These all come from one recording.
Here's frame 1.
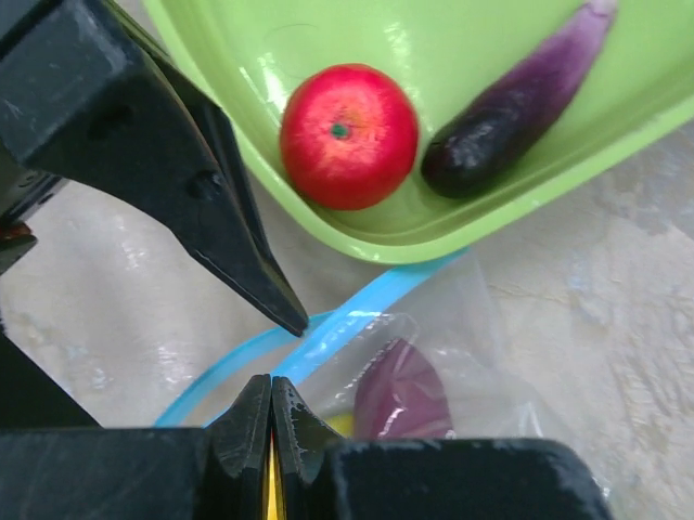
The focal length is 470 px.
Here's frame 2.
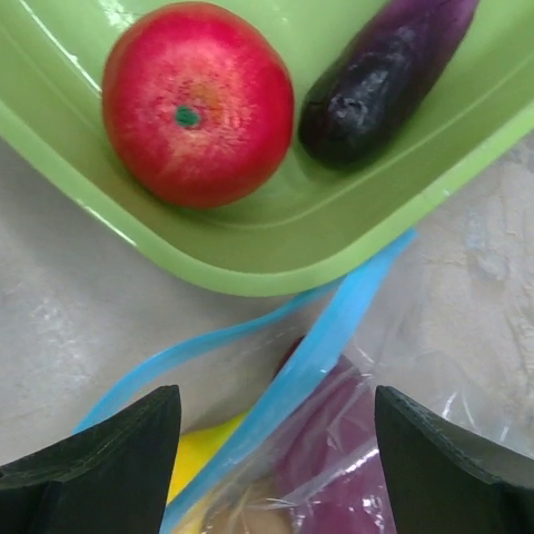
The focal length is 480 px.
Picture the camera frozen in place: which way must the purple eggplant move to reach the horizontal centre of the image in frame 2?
left
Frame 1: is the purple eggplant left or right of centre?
right
